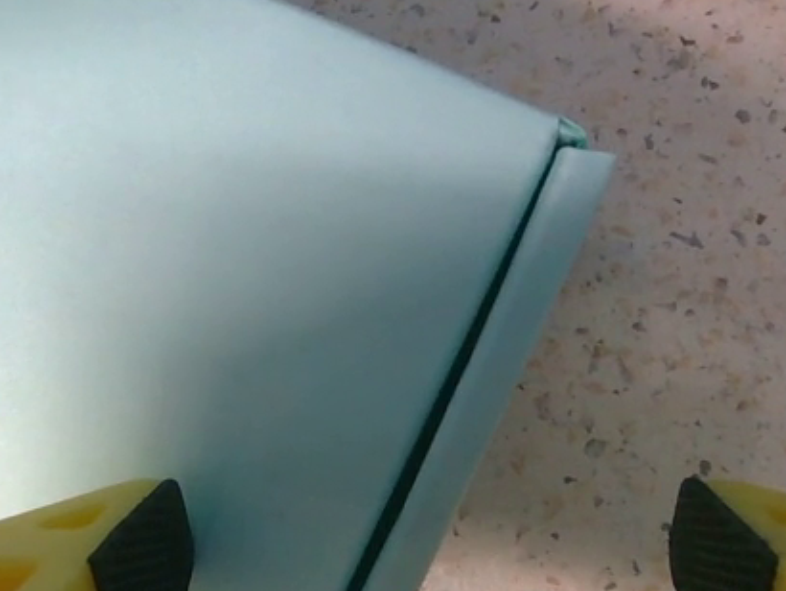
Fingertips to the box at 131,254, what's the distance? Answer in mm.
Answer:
52 millimetres.
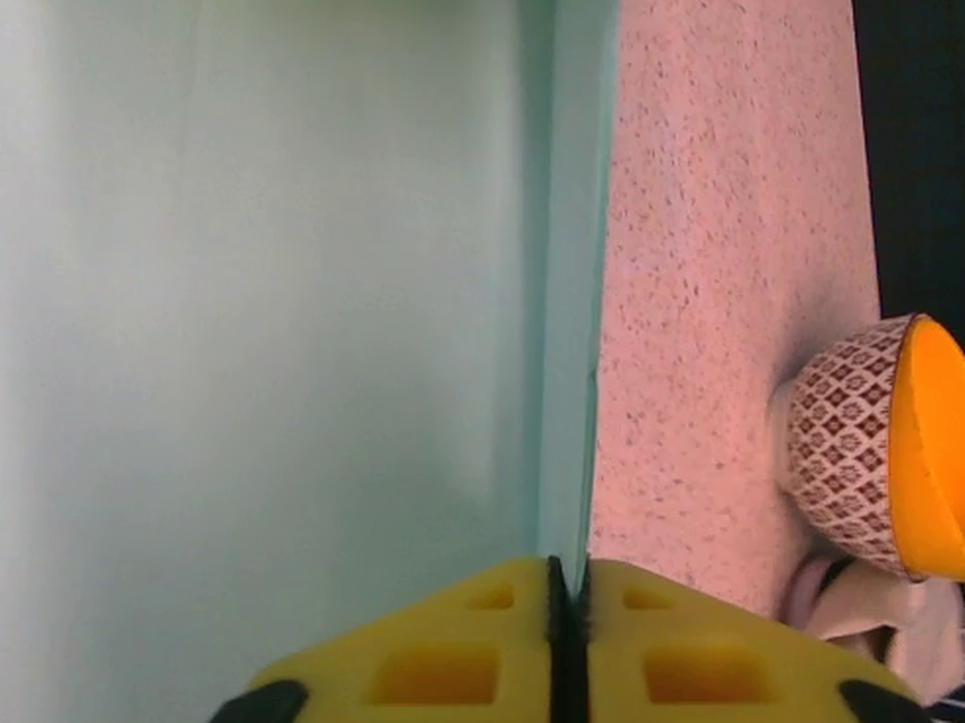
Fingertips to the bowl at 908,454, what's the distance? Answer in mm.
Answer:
232 millimetres.
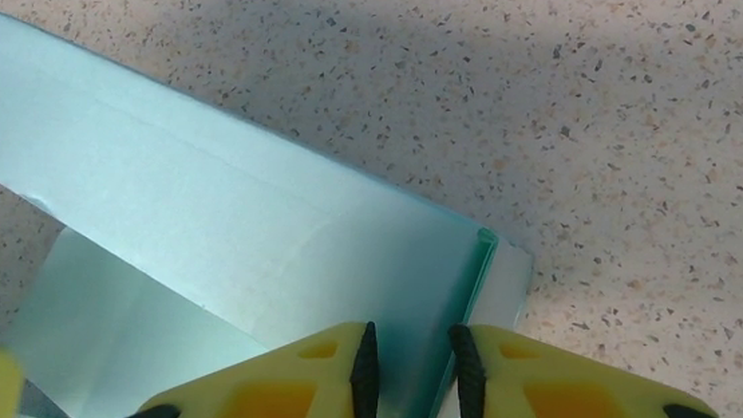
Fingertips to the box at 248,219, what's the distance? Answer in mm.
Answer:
44 millimetres.
